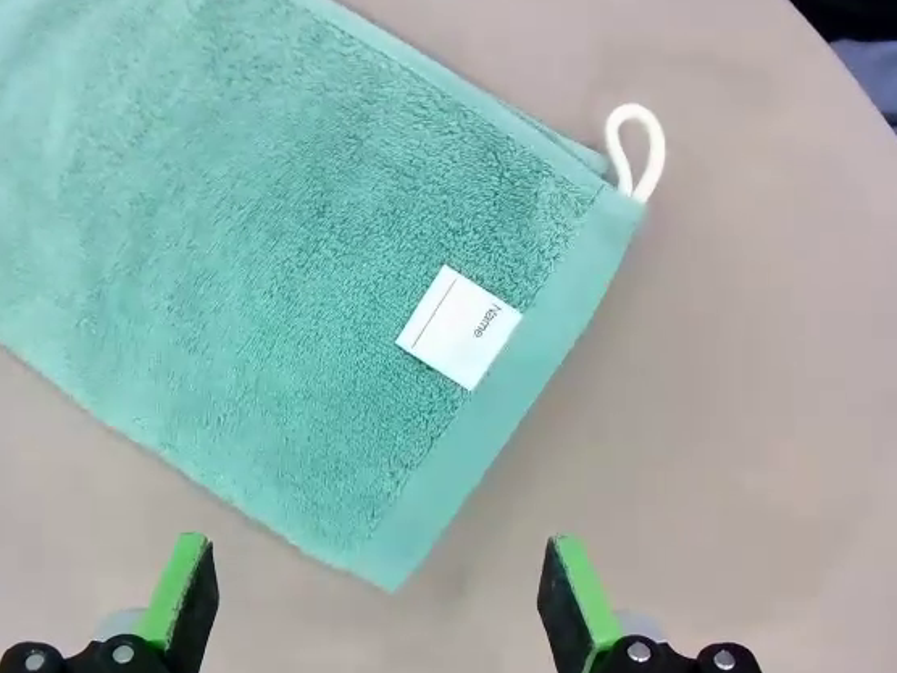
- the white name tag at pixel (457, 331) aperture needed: 3.2 cm.
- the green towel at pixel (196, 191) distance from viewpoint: 19.5 cm.
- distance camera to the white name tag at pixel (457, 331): 20.1 cm.
